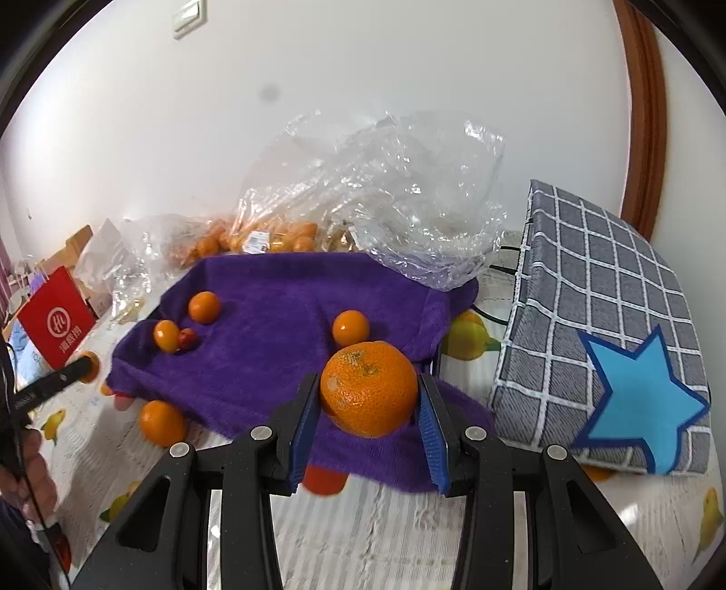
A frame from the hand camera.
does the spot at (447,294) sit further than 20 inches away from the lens No.
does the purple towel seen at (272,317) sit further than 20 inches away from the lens No.
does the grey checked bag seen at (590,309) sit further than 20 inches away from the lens No.
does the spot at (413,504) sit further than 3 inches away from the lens Yes.
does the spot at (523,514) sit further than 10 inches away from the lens No.
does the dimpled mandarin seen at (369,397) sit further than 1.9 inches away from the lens Yes.
